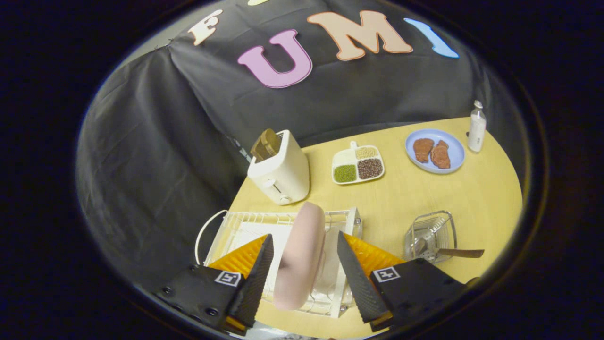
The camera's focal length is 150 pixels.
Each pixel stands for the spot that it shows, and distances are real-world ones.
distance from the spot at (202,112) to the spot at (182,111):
134 millimetres.
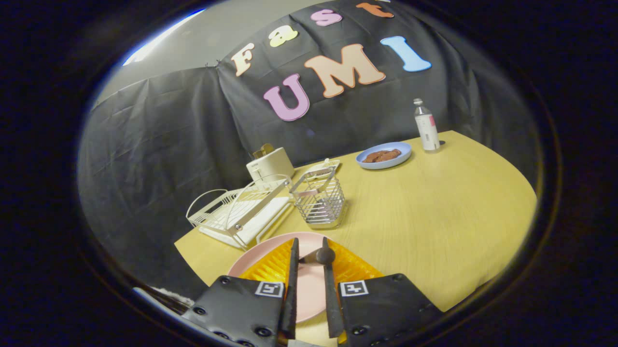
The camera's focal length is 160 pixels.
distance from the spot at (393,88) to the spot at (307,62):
520 millimetres.
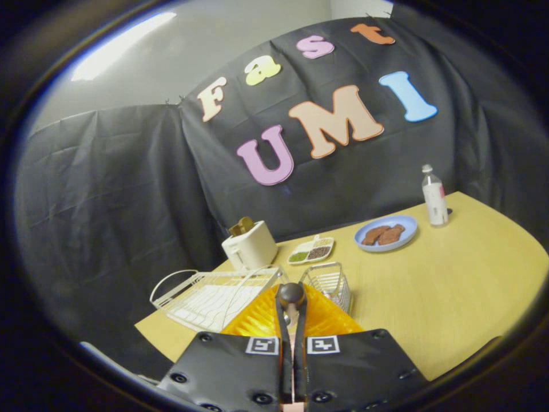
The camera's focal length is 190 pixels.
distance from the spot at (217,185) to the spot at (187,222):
340 millimetres.
